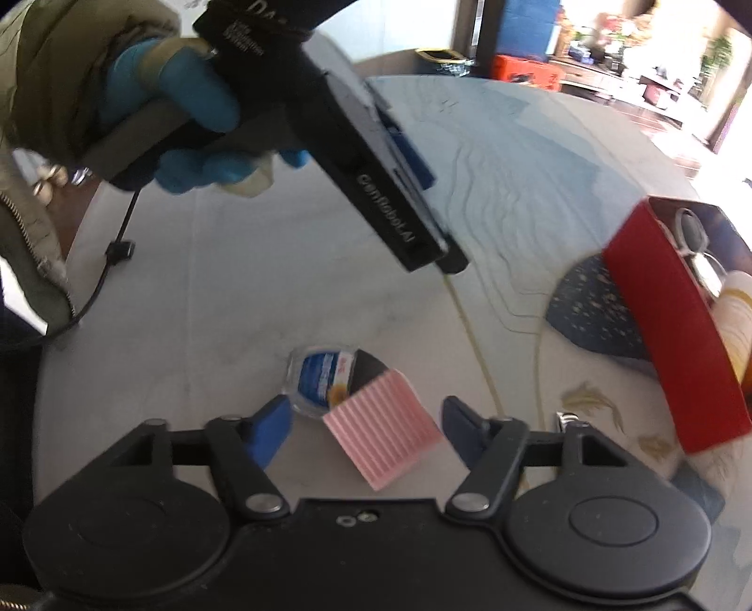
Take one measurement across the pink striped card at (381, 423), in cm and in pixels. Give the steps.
Actual size: about 3.6 cm
Opposite edges: (358, 391), (412, 466)
Size in pixels = sqrt((412 - 358)^2 + (466 - 391)^2) = 92 px
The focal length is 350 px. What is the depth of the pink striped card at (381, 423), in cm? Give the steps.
Distance from the camera = focal length * actual size / size in pixels = 350 * 3.6 / 92 = 13.7 cm
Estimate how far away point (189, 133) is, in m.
0.105
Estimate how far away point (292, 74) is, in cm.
8.9
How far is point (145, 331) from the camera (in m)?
0.192
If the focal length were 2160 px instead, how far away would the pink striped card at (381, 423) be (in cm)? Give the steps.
Distance from the camera = focal length * actual size / size in pixels = 2160 * 3.6 / 92 = 84.5 cm
